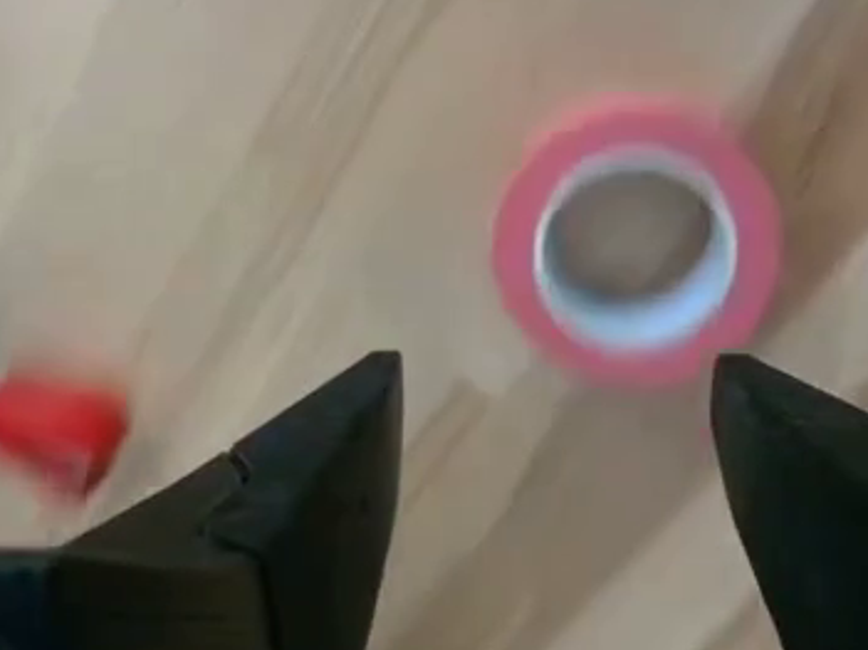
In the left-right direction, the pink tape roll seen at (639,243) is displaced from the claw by 2.6 centimetres right.
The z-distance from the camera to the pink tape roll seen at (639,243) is 19.4 centimetres.
